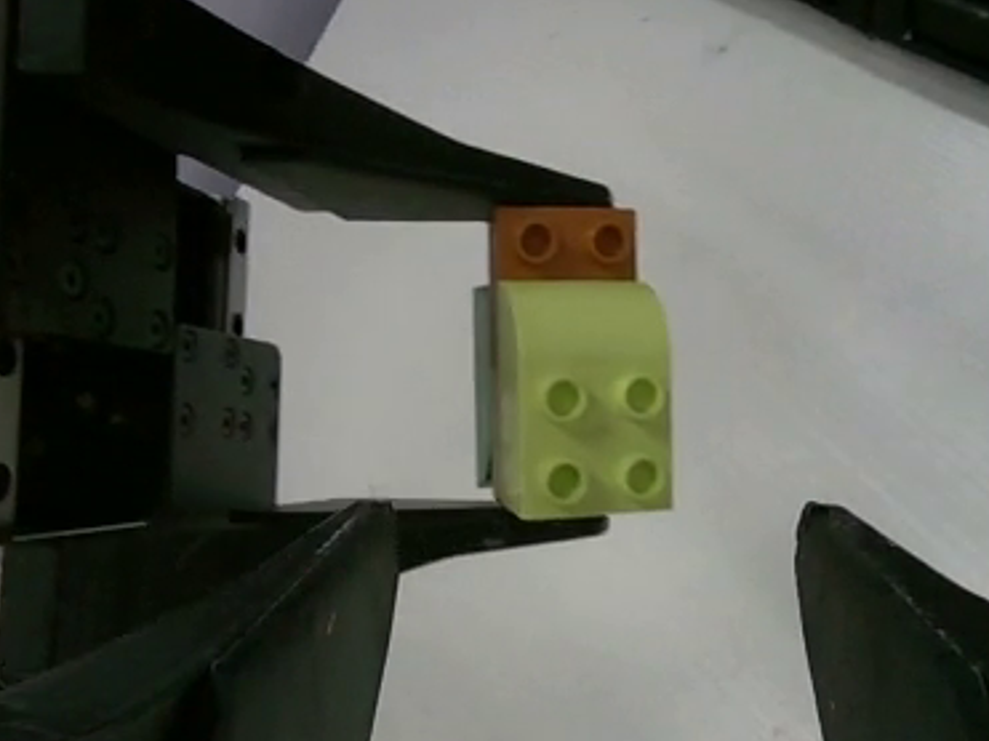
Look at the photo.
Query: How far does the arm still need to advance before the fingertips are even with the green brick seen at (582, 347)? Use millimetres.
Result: 58 millimetres
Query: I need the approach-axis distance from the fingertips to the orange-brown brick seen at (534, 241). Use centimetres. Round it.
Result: 8 centimetres
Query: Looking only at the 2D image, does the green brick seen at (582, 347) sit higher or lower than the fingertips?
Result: higher
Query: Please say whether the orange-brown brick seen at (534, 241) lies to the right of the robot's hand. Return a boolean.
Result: false
